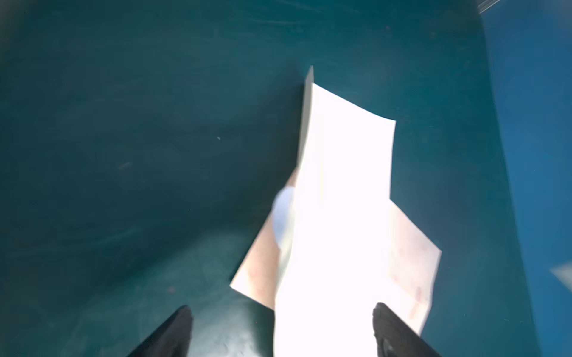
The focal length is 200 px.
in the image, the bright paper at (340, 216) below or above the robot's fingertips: Above.
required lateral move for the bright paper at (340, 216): Right.
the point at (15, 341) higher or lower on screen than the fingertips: Lower.
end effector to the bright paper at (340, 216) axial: 3.5 inches.
